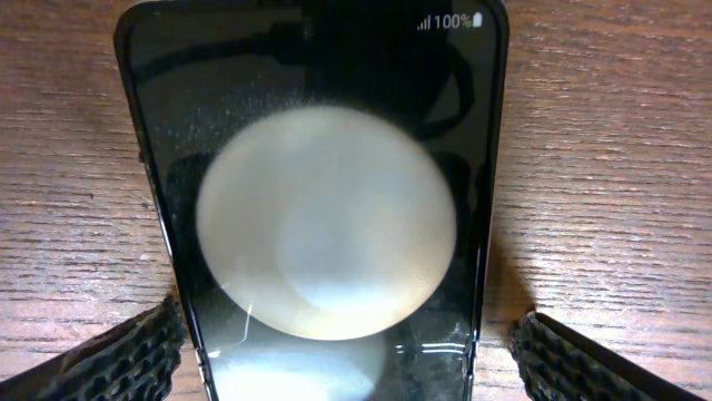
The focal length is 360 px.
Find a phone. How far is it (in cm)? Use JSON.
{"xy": [228, 61], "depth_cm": 7.1}
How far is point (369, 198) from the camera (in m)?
0.080
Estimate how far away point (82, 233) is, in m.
0.088
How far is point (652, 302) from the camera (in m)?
0.094
